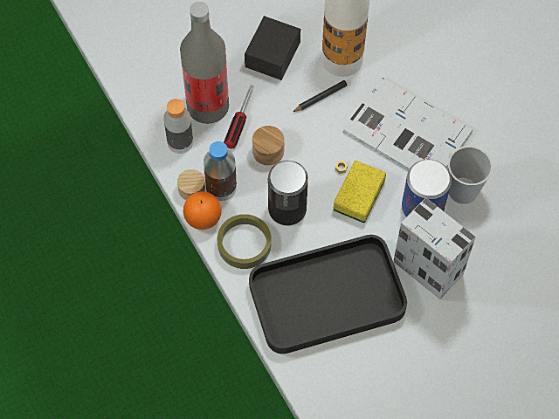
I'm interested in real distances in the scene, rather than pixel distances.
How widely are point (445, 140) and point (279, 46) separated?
34.1 cm

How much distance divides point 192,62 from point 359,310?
1.622 ft

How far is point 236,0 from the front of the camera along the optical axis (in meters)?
2.474

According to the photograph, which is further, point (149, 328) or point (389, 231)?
point (149, 328)

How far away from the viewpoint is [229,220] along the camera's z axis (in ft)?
7.380

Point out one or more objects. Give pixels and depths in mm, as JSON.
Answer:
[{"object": "cup", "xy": [468, 173], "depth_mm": 2295}, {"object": "cylinder", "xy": [268, 145], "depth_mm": 2291}]

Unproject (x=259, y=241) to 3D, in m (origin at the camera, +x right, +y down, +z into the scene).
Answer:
(-0.033, 0.054, 2.259)

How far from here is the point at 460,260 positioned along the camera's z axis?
212.6 centimetres

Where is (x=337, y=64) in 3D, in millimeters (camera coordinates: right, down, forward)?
(104, -259, 2367)

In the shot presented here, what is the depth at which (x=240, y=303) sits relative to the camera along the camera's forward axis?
2210 millimetres

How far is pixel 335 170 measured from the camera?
7.607 feet

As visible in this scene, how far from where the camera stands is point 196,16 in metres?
2.099

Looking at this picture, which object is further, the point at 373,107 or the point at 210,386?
the point at 210,386

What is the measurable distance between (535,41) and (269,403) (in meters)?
1.020

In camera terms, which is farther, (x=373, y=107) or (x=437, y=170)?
(x=373, y=107)

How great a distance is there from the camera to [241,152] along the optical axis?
2.334 metres

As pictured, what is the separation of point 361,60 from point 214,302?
2.838ft

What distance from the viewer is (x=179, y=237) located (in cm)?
311.2
